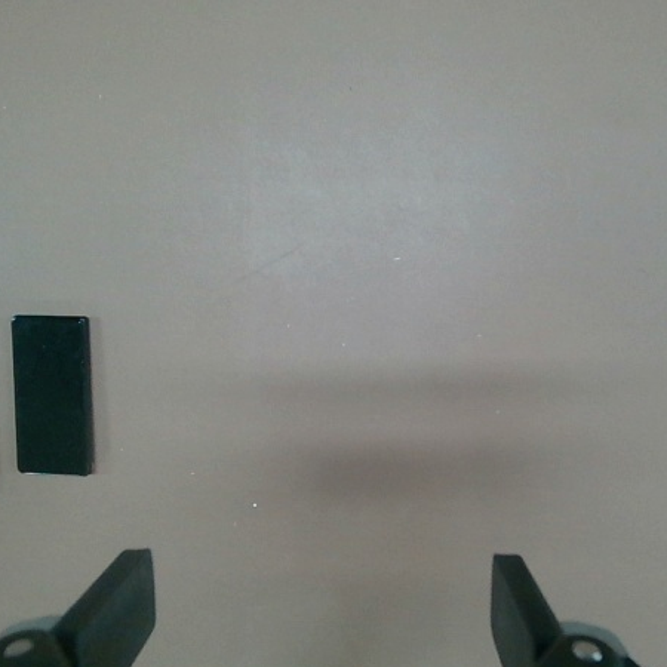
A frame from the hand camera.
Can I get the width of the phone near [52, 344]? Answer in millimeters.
Somewhere near 74 mm.
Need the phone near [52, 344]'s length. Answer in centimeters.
Somewhere around 15.4 cm.
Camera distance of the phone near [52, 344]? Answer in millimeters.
The camera is 544 mm from the phone near [52, 344].
